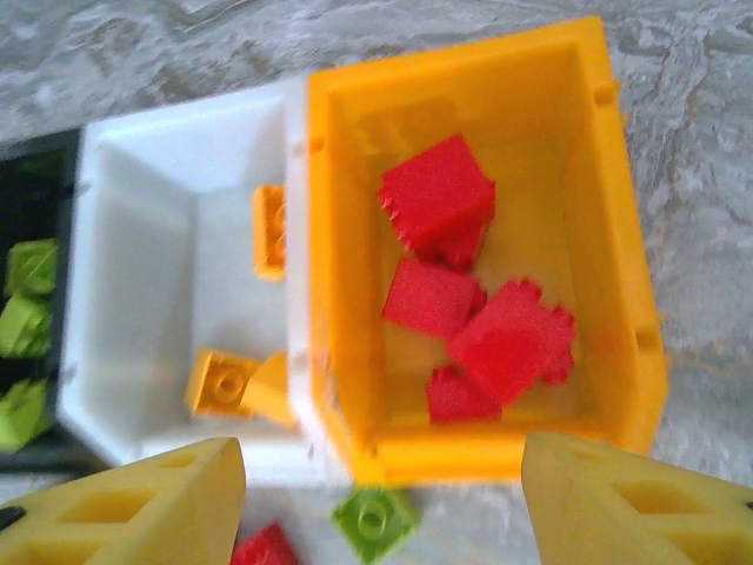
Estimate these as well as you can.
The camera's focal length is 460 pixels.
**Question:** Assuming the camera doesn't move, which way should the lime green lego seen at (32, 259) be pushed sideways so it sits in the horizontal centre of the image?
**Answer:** right

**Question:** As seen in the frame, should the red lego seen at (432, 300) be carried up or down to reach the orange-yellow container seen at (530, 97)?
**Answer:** up

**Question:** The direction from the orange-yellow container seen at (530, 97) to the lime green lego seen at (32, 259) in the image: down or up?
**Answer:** down

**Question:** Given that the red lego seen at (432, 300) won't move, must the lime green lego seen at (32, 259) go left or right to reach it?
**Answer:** right

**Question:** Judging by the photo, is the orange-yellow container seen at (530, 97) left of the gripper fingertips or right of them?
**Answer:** right

